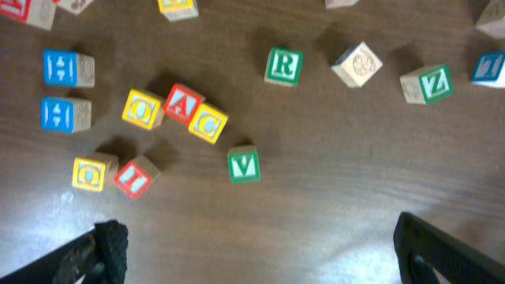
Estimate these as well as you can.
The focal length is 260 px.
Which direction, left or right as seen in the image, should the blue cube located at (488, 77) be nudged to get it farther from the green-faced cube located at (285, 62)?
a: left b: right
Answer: b: right
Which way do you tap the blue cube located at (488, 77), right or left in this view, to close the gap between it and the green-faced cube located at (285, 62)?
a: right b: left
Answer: b: left
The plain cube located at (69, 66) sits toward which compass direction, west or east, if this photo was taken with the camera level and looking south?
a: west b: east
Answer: b: east
